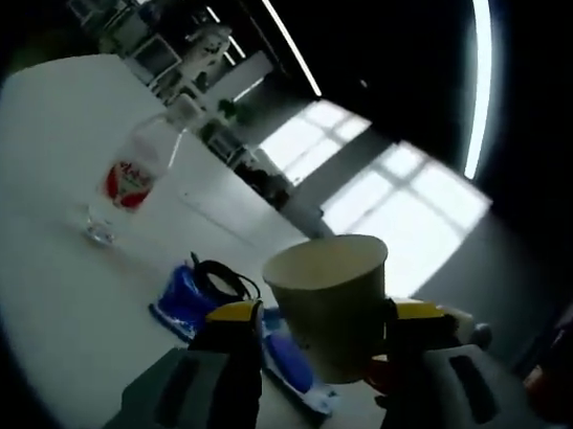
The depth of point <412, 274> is 208.1 cm.
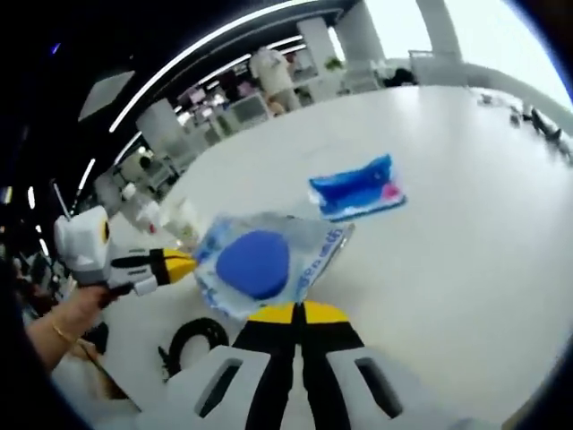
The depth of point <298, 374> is 13.5 cm.
